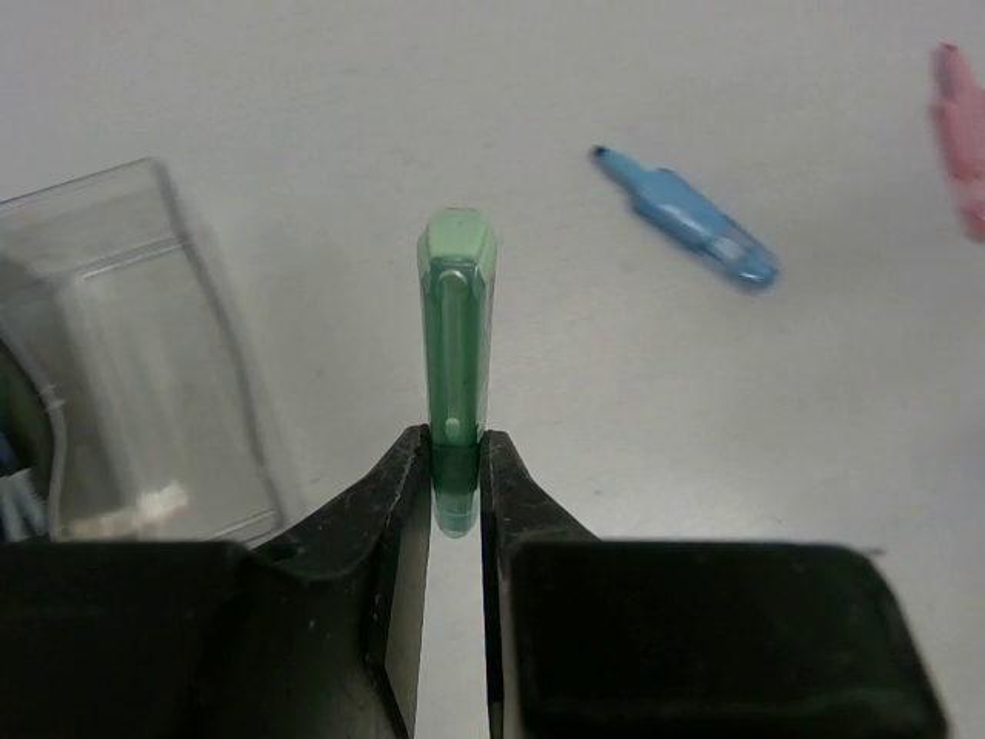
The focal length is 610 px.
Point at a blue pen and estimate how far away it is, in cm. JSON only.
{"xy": [665, 199], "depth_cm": 31.2}
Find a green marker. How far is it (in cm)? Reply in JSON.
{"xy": [456, 247], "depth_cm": 10.5}
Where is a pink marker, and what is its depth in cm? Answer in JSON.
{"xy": [959, 108], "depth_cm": 33.9}
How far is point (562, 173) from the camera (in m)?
0.323
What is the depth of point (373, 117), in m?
0.320
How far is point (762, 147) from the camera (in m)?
0.334
